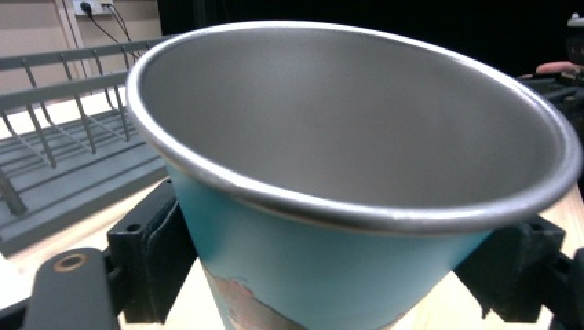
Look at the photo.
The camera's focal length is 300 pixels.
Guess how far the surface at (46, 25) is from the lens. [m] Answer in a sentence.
The surface at (46, 25) appears at a camera distance of 1.296 m.
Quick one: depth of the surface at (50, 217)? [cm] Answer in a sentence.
The surface at (50, 217) appears at a camera distance of 21.0 cm.
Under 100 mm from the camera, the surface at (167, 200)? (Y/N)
Y
